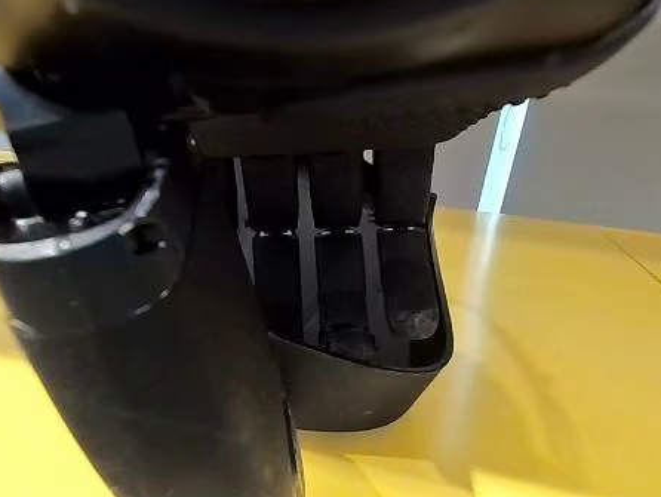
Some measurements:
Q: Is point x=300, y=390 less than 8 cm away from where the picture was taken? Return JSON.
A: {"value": false}
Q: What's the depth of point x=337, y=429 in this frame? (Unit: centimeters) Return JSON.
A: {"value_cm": 13.0}
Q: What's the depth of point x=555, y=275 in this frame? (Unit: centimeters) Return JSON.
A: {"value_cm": 30.8}
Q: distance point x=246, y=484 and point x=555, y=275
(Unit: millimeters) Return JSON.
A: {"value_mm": 284}
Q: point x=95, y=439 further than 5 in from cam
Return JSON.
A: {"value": false}
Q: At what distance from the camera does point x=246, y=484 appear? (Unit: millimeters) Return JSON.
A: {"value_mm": 75}
